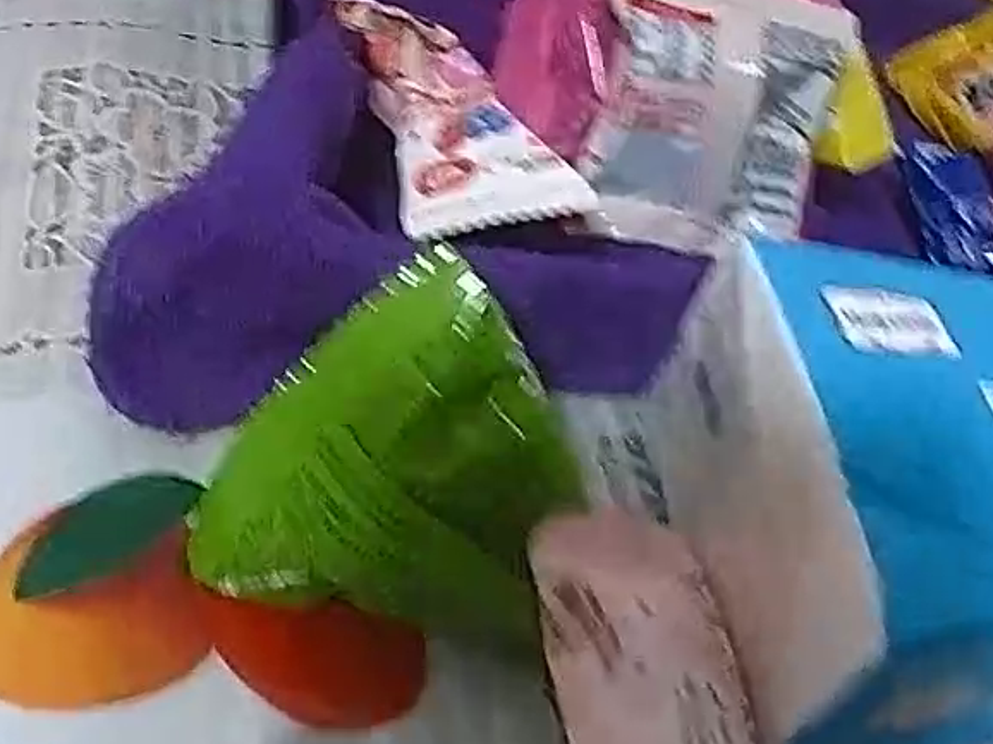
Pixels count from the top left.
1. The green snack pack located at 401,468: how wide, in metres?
That'd be about 0.052 metres.
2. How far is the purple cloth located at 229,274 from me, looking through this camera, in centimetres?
18.6 centimetres, roughly.
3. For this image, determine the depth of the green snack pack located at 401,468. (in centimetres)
I'd say 16.2 centimetres.
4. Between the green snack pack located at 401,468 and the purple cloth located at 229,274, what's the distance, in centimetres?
About 5.4 centimetres apart.
